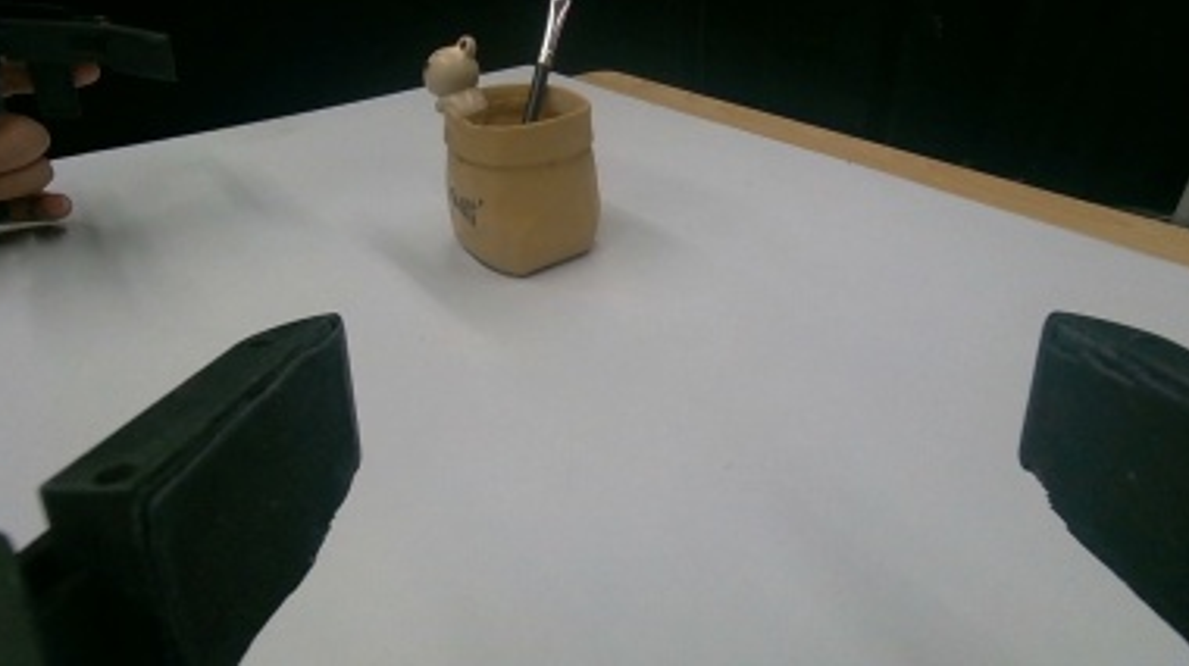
Give the pixel coordinates of the pot. column 524, row 176
